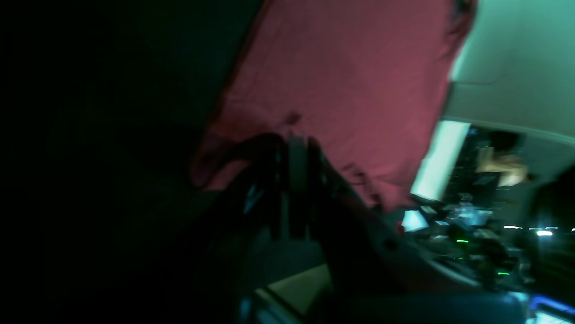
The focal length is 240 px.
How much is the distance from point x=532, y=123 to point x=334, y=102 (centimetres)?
72.0 centimetres

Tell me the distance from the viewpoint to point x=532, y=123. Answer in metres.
0.647 metres

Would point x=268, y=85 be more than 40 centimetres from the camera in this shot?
No

